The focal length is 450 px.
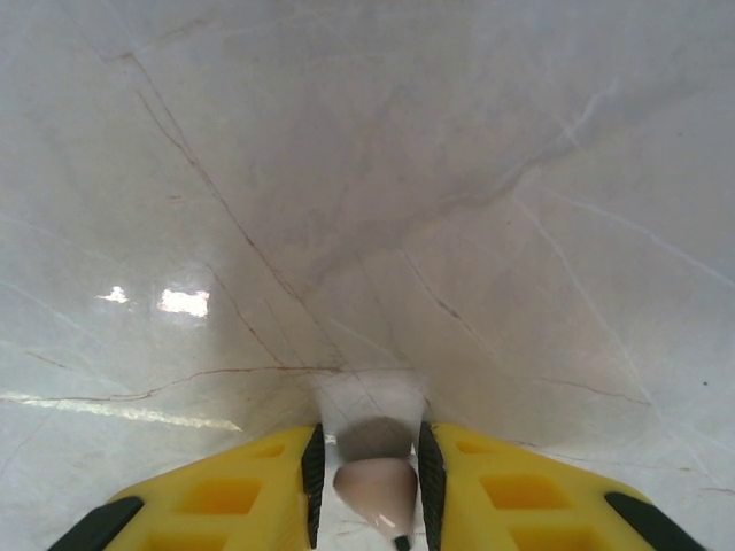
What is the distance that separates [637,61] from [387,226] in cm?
4.0

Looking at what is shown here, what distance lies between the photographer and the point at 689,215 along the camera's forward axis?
0.07 meters

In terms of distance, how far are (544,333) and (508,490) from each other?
2.7 cm

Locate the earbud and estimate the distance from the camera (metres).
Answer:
(376, 488), 0.086 metres

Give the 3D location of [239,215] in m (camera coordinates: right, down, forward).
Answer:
(-0.019, -0.009, 0.069)

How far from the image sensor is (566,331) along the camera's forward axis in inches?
3.14

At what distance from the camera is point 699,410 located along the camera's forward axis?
8.9 cm

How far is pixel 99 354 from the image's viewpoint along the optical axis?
0.263ft

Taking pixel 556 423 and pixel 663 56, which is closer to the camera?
pixel 663 56

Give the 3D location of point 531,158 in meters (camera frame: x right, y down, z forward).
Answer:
(0.025, -0.017, 0.065)

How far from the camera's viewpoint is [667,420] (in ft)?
0.30

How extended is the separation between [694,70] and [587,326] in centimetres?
4.2

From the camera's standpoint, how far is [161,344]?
8.0 centimetres

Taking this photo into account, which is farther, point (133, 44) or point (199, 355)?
point (199, 355)

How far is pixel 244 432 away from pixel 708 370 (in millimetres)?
90

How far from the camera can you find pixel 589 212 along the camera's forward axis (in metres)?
0.07

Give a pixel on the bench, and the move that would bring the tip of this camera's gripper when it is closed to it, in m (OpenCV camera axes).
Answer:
(459,172), offset (0.013, -0.050, -0.027)

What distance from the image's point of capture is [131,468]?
0.09 meters
